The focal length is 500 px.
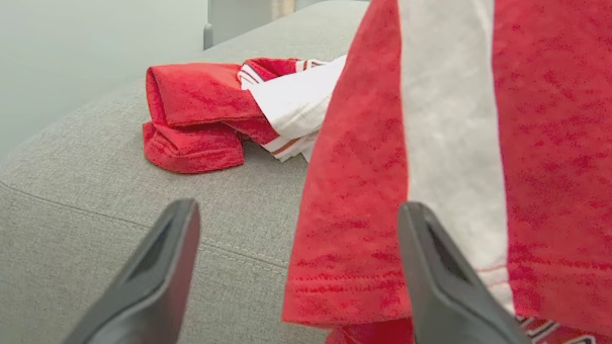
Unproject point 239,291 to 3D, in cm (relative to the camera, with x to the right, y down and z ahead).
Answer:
(-4.6, 8.2, 33.7)

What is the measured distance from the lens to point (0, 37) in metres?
0.742

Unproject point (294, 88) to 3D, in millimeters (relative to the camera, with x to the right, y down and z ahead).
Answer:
(-8, -63, 378)

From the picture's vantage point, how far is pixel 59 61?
87.4 centimetres

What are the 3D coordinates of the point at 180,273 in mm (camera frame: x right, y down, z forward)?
(-22, 18, 86)

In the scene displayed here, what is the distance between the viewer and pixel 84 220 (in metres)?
0.371

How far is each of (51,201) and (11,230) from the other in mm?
42

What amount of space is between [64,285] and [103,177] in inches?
3.51

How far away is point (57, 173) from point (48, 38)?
0.550 metres

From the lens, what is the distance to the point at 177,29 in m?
1.249

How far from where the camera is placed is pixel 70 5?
34.38 inches

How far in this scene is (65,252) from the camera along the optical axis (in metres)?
0.368

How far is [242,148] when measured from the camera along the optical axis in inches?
15.81

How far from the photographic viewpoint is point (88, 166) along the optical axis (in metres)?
0.401

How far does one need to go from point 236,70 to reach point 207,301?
19.2 centimetres

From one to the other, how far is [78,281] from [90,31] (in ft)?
2.349

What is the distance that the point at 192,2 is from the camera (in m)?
1.290
